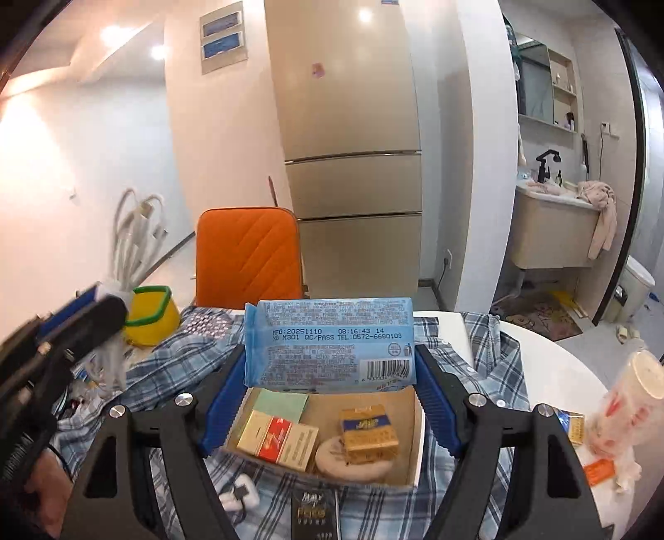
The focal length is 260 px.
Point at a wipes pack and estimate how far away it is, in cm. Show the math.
Position in the image: (329, 340)
Edges: (328, 299), (331, 393)
Size in the image = sqrt((331 - 328)**2 + (393 - 299)**2) = 94 px
Physical size ~ 4.0 cm
Distance = focal length * physical size / size in the image = 260 * 4.0 / 94 = 11.1 cm
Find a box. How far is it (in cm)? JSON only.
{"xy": [417, 431], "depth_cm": 24.2}
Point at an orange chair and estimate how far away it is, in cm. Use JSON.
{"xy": [249, 253], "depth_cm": 56.1}
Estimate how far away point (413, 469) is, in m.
0.200
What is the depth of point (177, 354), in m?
0.363
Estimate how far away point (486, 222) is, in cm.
98.8
